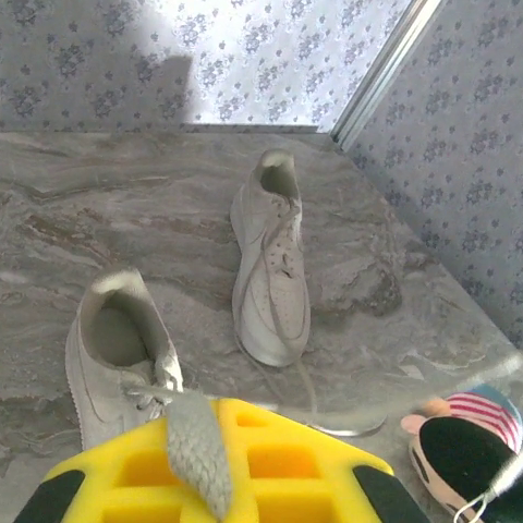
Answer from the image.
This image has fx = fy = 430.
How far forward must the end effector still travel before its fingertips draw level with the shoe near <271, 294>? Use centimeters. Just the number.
34.6
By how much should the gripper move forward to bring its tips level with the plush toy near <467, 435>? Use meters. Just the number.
0.241
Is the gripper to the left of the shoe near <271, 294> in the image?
Yes.
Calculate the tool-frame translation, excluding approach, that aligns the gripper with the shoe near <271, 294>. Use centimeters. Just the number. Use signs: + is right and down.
6.6, 16.6
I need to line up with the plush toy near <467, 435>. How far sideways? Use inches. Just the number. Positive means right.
10.1
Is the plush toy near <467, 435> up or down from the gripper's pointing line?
down
